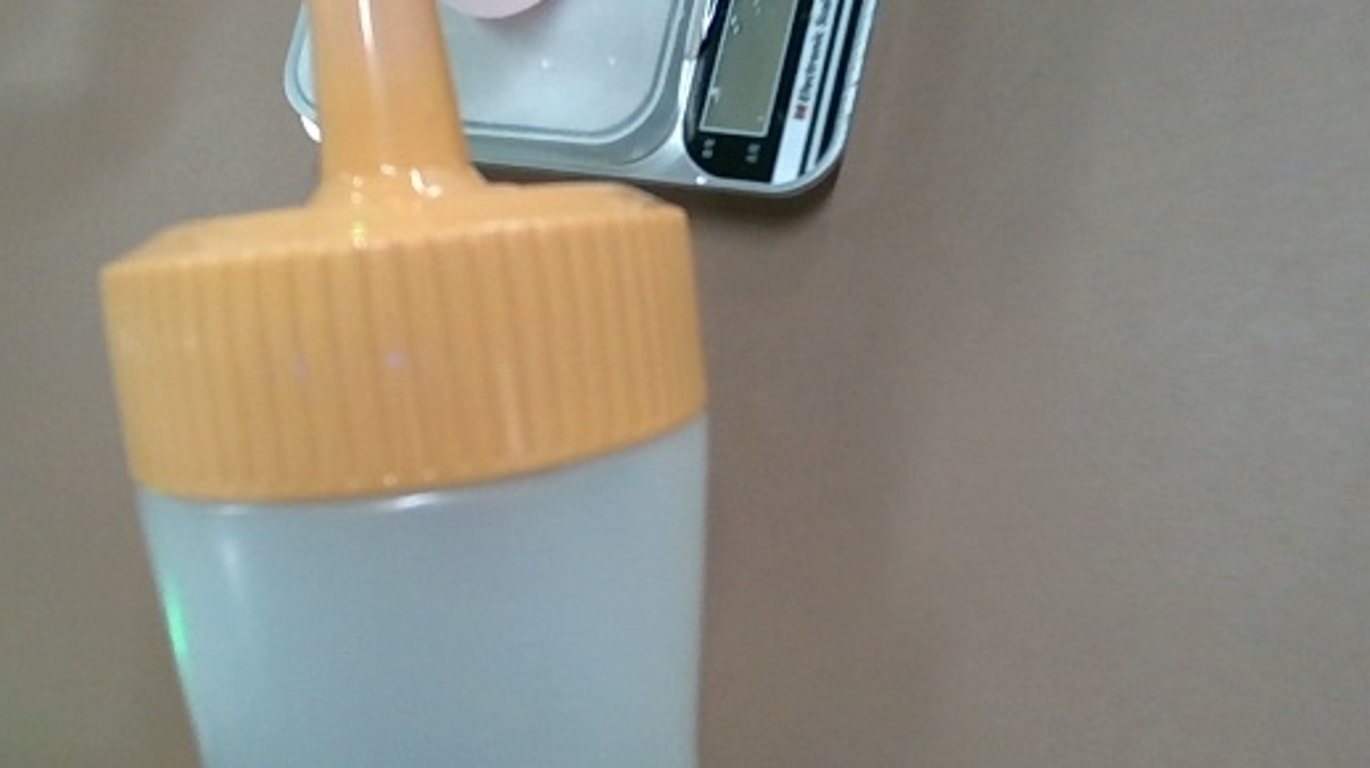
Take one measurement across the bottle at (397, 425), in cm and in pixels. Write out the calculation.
Real size ~ 5.0 cm
Edge pixels: (128, 442), (702, 406)
Apparent size = sqrt((702 - 128)**2 + (442 - 406)**2) = 575 px
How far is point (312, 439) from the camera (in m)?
0.077
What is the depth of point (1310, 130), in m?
0.273
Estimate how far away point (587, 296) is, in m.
0.083
